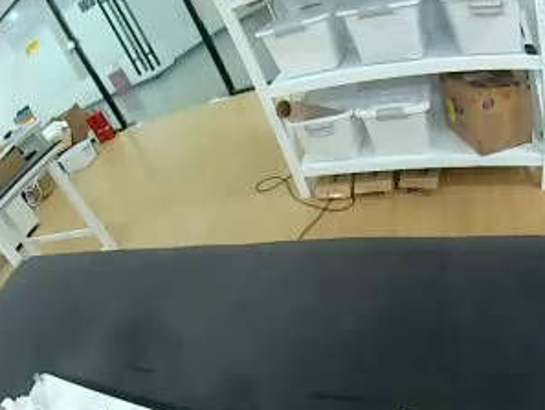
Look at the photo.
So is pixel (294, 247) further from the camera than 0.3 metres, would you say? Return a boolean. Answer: True
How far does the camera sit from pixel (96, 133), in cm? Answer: Roughly 359.6 centimetres.
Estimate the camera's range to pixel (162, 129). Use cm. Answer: Roughly 338.6 centimetres.
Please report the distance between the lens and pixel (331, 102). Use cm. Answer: Roughly 159.4 centimetres.
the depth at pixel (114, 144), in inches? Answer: Roughly 143.2 inches.
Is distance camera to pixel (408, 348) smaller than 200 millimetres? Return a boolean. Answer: False
